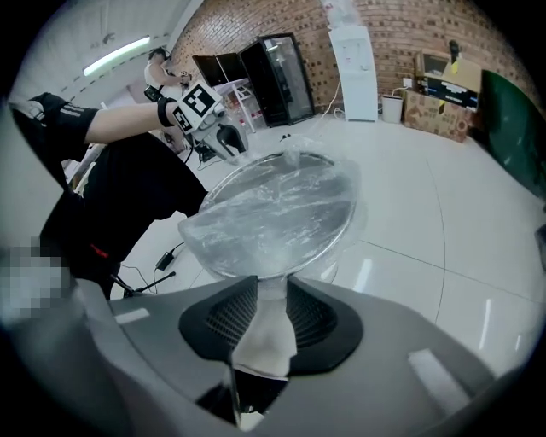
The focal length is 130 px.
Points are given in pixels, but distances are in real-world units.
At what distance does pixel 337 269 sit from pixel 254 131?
1.974 m

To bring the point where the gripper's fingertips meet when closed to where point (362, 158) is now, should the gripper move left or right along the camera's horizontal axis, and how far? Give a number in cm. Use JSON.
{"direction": "right", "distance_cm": 50.1}

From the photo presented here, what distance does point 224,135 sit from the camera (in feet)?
0.922

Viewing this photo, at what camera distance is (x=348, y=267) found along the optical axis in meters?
0.336

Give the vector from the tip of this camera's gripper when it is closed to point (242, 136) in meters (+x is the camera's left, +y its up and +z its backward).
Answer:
(0.070, 0.246, -0.185)

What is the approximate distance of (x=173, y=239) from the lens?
72.0 centimetres

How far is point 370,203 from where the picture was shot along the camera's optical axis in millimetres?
431

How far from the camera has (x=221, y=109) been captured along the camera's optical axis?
21.9 centimetres

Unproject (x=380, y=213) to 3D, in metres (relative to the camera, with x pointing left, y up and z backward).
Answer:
(-0.389, 0.000, -0.393)

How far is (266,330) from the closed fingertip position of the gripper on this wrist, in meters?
0.341

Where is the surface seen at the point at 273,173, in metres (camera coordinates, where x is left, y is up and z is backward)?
(0.000, 0.088, -0.274)

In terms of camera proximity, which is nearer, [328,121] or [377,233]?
[377,233]

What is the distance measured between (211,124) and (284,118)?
5.038ft

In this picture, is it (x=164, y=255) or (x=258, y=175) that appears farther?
(x=164, y=255)

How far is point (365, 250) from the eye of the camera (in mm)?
344

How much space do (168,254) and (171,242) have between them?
143 mm

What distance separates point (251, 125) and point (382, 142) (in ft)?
5.406

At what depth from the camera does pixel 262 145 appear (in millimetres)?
1198

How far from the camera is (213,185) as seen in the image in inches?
41.40

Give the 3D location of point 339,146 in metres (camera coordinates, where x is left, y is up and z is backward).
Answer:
(-0.441, 0.448, -0.745)

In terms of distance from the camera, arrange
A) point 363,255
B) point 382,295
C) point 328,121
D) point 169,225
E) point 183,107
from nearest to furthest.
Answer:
point 183,107, point 382,295, point 363,255, point 169,225, point 328,121

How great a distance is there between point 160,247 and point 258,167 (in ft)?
3.107

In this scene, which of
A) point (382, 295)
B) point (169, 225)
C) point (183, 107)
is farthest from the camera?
point (169, 225)

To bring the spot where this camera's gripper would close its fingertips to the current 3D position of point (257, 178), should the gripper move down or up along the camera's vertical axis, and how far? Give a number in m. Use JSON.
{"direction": "up", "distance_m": 0.131}

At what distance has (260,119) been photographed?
1696mm

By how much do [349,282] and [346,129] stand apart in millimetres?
1151

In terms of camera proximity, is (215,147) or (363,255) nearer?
(215,147)
